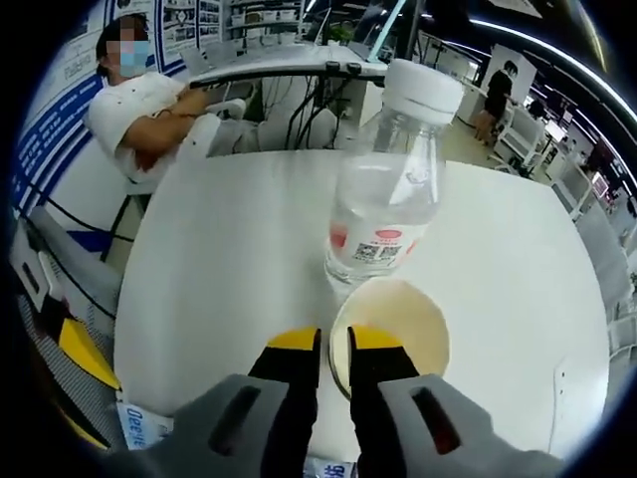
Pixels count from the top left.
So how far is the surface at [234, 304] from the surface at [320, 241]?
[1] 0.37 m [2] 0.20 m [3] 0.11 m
3
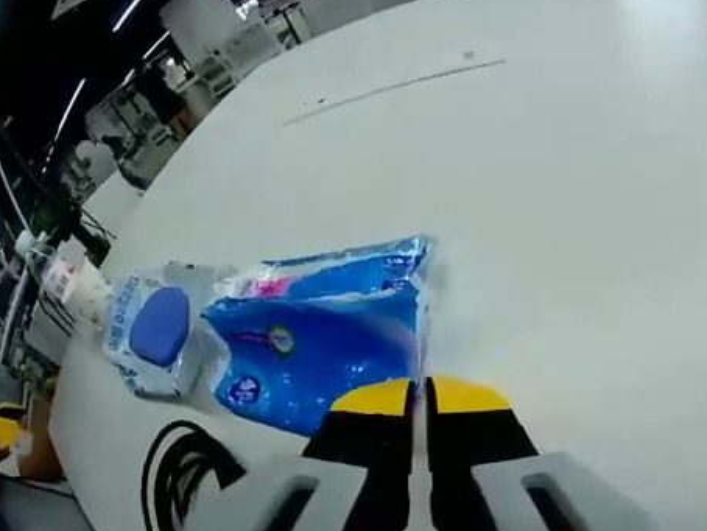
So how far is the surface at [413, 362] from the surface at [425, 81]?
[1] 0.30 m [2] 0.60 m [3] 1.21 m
1
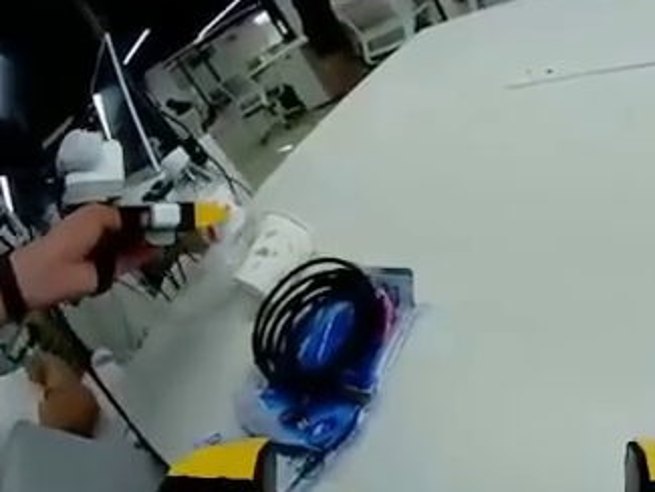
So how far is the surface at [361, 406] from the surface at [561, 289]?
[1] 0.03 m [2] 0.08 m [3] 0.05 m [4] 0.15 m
4
